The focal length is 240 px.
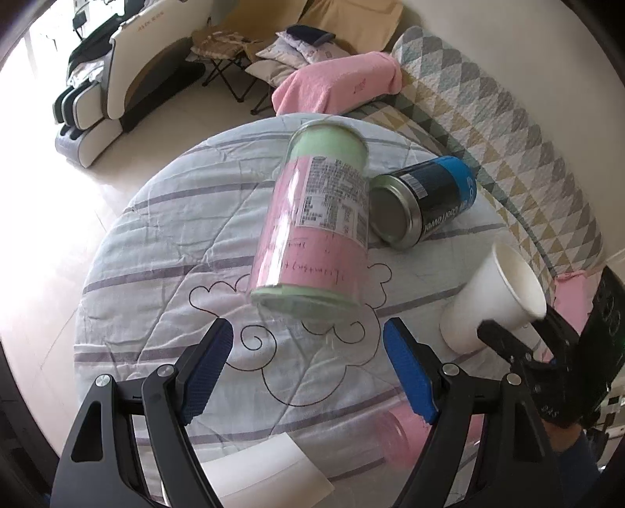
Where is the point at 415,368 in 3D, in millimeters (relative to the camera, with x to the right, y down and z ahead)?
(40, 41, 75)

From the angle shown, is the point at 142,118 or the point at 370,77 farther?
the point at 142,118

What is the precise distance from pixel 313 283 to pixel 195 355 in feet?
0.208

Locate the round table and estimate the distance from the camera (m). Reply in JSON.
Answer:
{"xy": [156, 242], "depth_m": 0.167}

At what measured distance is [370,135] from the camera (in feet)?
0.860

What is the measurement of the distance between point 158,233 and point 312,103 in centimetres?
66.3

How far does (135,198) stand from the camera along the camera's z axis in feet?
0.590

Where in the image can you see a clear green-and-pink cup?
(316, 230)

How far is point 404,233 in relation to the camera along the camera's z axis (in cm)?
18.0

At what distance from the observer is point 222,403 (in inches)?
5.38

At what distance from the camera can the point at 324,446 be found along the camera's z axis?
137 millimetres

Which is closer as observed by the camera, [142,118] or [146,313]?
[146,313]

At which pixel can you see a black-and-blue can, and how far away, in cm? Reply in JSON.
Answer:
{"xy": [425, 203], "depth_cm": 16.4}

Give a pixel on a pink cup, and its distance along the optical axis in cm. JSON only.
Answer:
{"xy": [409, 434], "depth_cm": 11.2}

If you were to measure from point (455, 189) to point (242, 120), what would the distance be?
4.530ft

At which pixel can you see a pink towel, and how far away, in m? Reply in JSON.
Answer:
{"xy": [336, 85], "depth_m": 0.585}

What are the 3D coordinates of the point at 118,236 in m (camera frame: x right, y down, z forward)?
(-0.166, -0.018, 0.163)

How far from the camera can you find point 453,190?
0.588 feet

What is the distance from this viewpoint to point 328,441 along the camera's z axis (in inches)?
5.50

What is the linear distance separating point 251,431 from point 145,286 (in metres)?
0.133

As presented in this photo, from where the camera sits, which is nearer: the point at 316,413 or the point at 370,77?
the point at 316,413

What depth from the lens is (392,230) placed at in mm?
191
